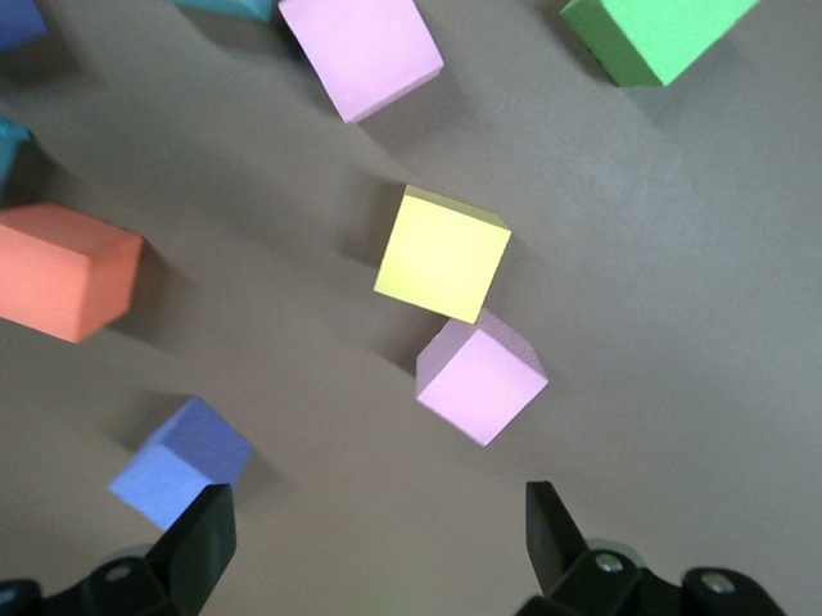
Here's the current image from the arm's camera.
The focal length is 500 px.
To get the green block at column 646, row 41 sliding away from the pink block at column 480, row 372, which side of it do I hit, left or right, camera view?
Left.
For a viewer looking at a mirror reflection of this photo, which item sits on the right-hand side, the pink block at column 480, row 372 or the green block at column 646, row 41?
The pink block.
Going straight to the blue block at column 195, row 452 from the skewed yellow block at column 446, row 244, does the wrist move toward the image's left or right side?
Left.
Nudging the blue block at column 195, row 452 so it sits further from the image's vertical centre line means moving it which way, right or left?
Left.
